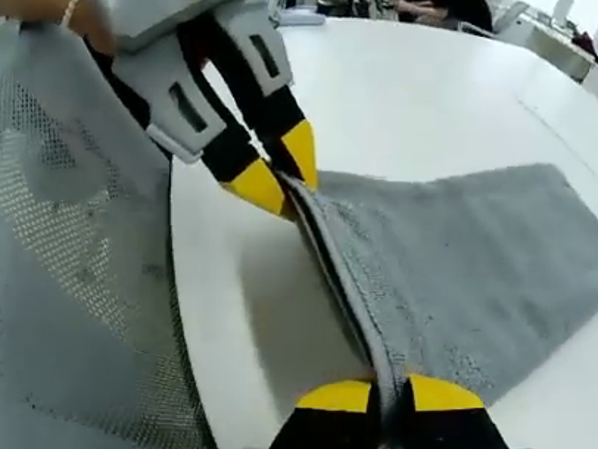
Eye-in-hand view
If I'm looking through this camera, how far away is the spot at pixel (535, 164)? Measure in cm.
The depth is 30.1 cm.
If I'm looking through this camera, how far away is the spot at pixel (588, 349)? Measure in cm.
The depth is 15.8 cm.
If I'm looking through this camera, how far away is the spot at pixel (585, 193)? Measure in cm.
The depth is 28.4 cm.
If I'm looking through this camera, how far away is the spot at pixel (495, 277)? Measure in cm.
The depth is 20.5 cm.
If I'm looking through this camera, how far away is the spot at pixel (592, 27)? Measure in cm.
The depth is 271.0 cm.
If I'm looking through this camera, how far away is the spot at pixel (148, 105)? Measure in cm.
The depth is 12.8 cm.
